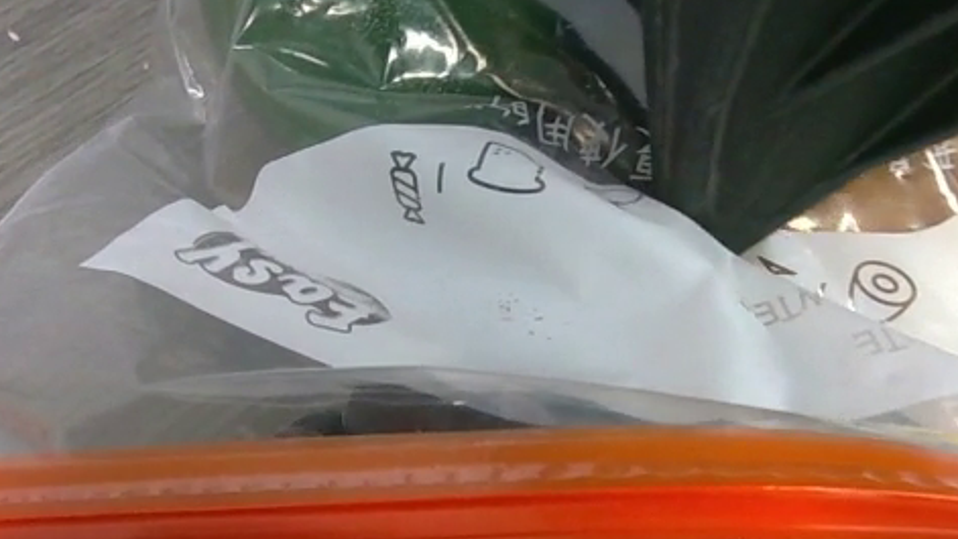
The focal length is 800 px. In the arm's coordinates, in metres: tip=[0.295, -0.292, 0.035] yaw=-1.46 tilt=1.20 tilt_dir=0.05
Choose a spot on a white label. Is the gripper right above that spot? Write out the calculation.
White label: at (391, 247)
Spot straight below the gripper: (539, 433)
Offset right in the picture ≈ -0.027 m
Offset up in the picture ≈ 0.015 m
Picture right, in the arm's axes = (cos(yaw), sin(yaw)) = (cos(-1.46), sin(-1.46)) = (0.111, -0.994)
Picture up, in the arm's axes = (-sin(yaw), cos(yaw)) = (0.994, 0.111)
Move = offset right · picture right + offset up · picture up = -0.027 · (0.111, -0.994) + 0.015 · (0.994, 0.111) = (0.012, 0.029) m
Target = tip + move = (0.295, -0.292) + (0.012, 0.029) = (0.307, -0.263) m
Length of the move = √(0.012² + 0.029²) = 0.031 m
Lined up (within 0.02 m)? 0.031 ≥ 0.02, so no
